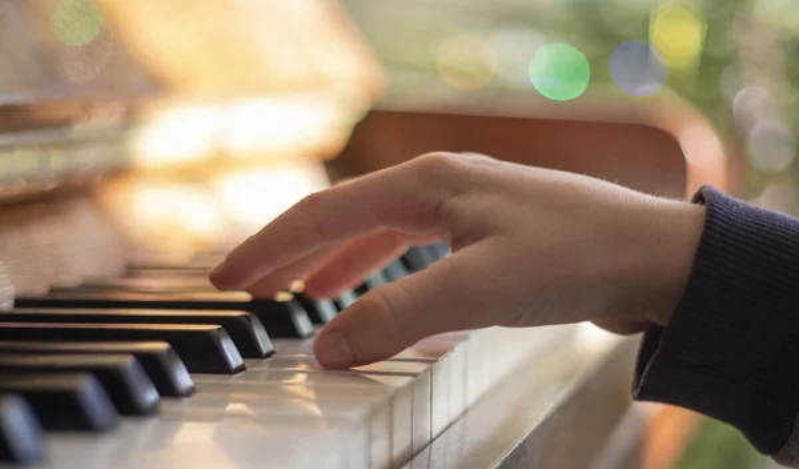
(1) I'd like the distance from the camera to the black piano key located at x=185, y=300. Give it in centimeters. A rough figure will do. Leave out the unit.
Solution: 46
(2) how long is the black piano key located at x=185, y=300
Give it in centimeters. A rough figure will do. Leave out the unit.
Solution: 9
